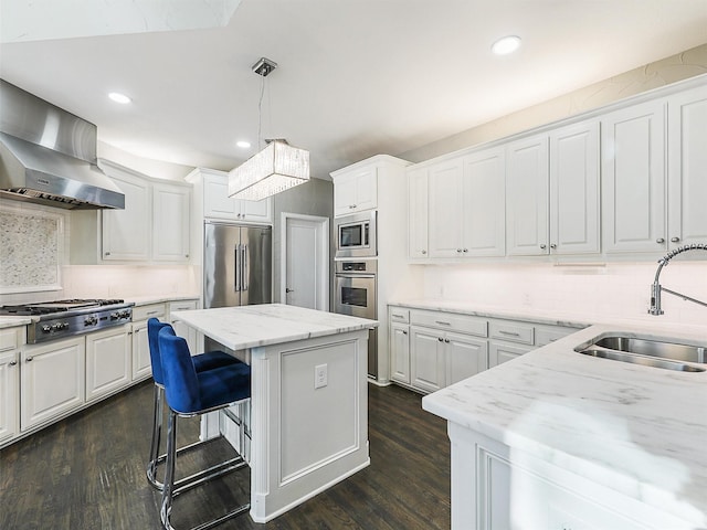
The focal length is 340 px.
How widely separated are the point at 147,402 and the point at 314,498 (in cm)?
221

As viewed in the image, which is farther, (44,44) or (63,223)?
(63,223)

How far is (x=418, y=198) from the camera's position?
3.71 m

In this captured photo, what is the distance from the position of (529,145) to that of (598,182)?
627 mm

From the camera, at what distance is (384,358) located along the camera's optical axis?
12.1 feet

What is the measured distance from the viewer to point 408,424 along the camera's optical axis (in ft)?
9.01

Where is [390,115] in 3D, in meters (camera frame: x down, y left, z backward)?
(-1.46, -0.36, -3.30)

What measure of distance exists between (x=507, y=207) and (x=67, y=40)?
344cm

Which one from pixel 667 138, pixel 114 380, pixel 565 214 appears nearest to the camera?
pixel 667 138

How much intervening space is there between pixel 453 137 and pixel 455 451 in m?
3.55

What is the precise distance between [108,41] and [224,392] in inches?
92.7

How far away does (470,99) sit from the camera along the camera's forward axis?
298 cm

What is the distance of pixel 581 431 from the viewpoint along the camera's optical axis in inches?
29.1

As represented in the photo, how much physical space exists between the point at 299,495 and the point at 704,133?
10.5 feet

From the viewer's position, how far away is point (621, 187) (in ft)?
7.78

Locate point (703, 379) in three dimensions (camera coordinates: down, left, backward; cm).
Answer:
(36, -109, -106)

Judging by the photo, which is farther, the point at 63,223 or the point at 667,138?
the point at 63,223

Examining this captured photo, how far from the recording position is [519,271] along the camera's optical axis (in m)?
3.24

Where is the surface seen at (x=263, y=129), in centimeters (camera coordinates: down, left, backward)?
(-144, 96, -361)

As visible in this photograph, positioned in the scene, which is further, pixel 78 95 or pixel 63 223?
pixel 63 223

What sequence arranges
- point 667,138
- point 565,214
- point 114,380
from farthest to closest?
point 114,380, point 565,214, point 667,138

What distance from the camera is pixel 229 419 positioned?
2438 millimetres

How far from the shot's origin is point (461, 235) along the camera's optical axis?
10.9ft
